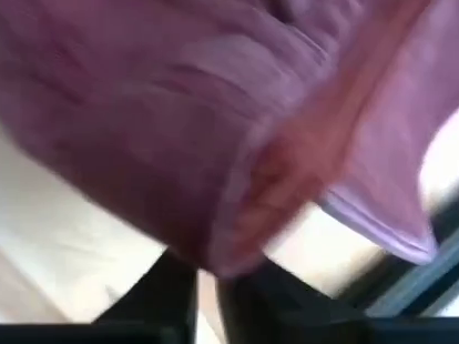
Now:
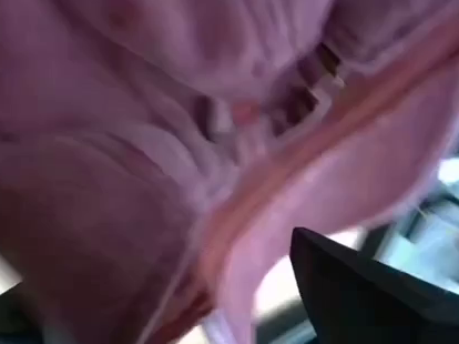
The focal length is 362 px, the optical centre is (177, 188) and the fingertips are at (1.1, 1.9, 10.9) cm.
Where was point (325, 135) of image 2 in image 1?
out of view
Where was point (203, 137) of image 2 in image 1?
[281, 23]
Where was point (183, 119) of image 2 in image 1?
[252, 15]
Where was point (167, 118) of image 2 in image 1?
[236, 21]
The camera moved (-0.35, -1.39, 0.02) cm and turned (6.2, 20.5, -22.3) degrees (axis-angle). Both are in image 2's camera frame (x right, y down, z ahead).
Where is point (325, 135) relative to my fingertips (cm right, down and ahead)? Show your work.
Match in image 1: out of view, so can't triangulate
Depth ≈ 16.2 cm
Right of the camera = (x − centre x) × depth / focal length = (325 − 177) × 16.2 / 362 = 6.6 cm
Down from the camera = (y − centre y) × depth / focal length = (135 − 188) × 16.2 / 362 = -2.4 cm
Offset = (right, down, depth) − fingertips = (6.6, -2.4, 16.2) − (1.1, 1.9, 10.9) = (5.5, -4.3, 5.3) cm
Between the fingers? no
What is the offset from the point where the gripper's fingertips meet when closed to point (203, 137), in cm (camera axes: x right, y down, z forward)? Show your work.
Match in image 1: (281, 23)
Lens distortion: small
With the camera's turn undone = (281, 23) rotated by (-6.2, -20.5, 22.3) degrees = (193, 98)
Parallax in y = 98 − 137 = -39 px
Pixels from centre = 98 − 188 = -90 px
Depth = (focal length × move down − pixels from centre × move ahead) / parallax = (362 × (-1.39) − (-90) × 0.02) / (-39) = (-503.18 − (-1.8)) / (-39) = -501.38 / (-39) = 12.9 cm
Right of the camera = (x − centre x) × depth / focal length = (203 − 177) × 12.9 / 362 = 0.9 cm
Down from the camera = (y − centre y) × depth / focal length = (137 − 188) × 12.9 / 362 = -1.8 cm
Offset = (right, down, depth) − fingertips = (0.9, -1.8, 12.9) − (1.1, 1.9, 10.9) = (-0.2, -3.7, 2.0) cm
Between the fingers? no
